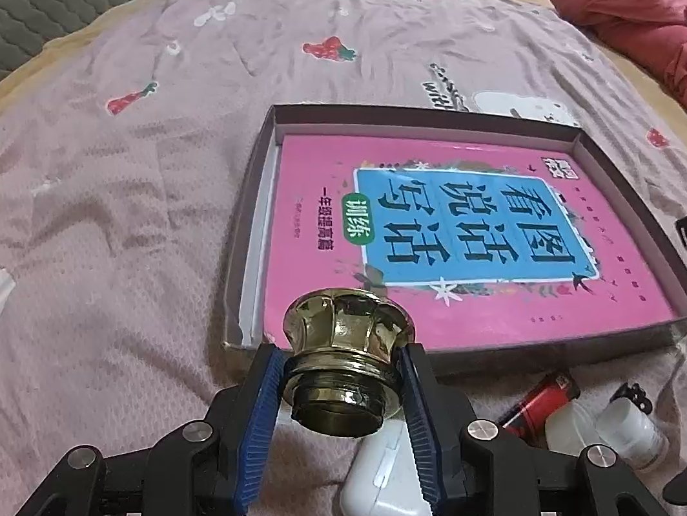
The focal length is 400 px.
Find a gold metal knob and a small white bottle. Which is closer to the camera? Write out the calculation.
Gold metal knob: at (348, 349), depth ≈ 10.3 cm
Small white bottle: at (629, 433), depth ≈ 15.1 cm
Comparison: 10.3 < 15.1
Closer: gold metal knob
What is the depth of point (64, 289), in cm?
19.9
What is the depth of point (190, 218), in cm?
25.6
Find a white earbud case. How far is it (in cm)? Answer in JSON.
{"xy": [383, 488], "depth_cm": 14.6}
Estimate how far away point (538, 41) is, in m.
0.622
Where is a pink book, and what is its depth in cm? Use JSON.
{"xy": [454, 235], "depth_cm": 25.8}
